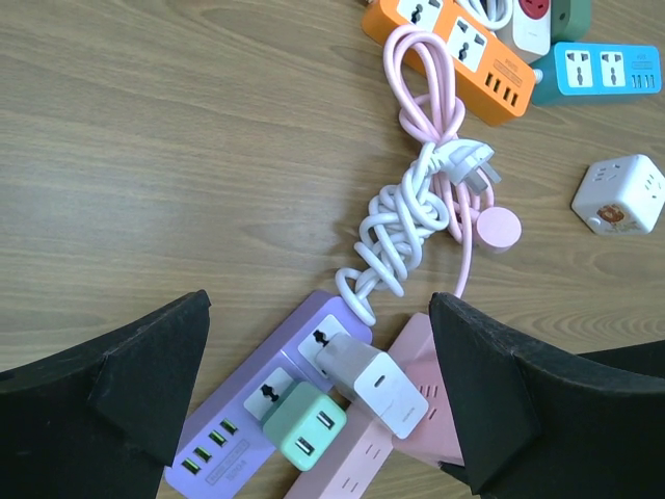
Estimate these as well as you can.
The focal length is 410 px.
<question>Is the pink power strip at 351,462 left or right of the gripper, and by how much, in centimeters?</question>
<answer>Maybe 1.7 centimeters to the right.</answer>
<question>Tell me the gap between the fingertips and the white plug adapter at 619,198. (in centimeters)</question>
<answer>It measures 35.7 centimeters.</answer>
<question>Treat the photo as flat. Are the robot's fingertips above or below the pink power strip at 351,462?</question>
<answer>The robot's fingertips appear above the pink power strip at 351,462 in the photo.</answer>
